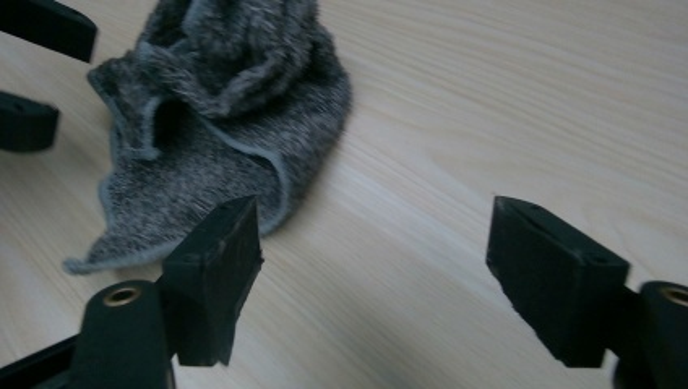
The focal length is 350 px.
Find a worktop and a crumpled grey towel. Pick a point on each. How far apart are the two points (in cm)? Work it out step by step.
Worktop: at (502, 104), depth ≈ 20.7 cm
Crumpled grey towel: at (219, 122), depth ≈ 18.7 cm
Difference across the image ≈ 16.0 cm
Depth difference = 20.7 - 18.7 = 2.0 cm
Straight-line distance = √(difference across the image² + depth difference²) = √(16.0² + 2.0²) = 16.1 cm
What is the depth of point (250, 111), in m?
0.193
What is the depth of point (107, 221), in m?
0.175
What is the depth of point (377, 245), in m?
0.165
